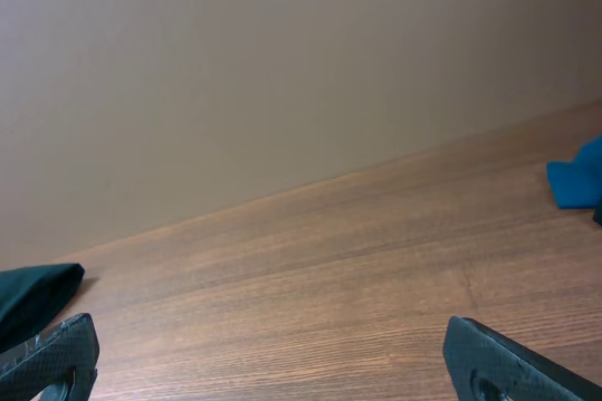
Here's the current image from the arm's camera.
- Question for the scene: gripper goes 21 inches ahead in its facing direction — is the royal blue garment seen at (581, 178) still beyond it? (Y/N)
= N.
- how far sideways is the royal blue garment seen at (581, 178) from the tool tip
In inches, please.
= 12 to the right
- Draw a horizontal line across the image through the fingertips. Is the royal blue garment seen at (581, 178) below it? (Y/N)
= N.
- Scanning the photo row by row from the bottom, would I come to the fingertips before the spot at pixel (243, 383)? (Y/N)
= N.
